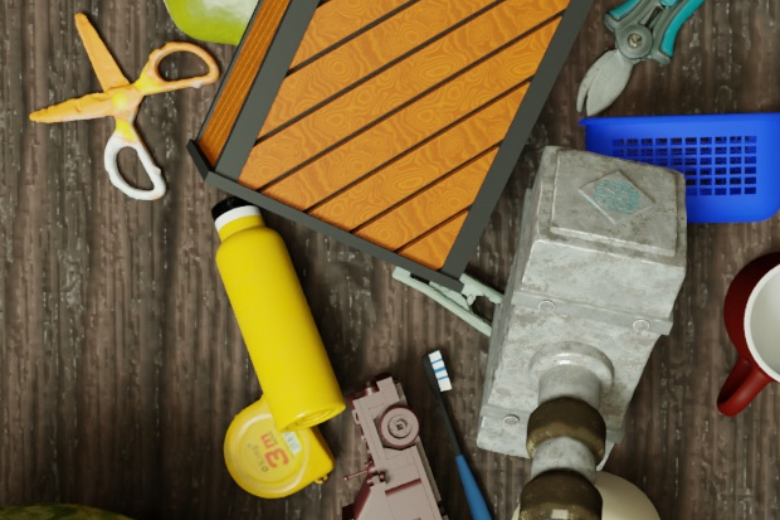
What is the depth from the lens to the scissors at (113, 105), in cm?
72.3
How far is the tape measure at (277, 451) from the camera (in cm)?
71.6
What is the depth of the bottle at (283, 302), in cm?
69.5
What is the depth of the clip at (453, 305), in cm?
70.4
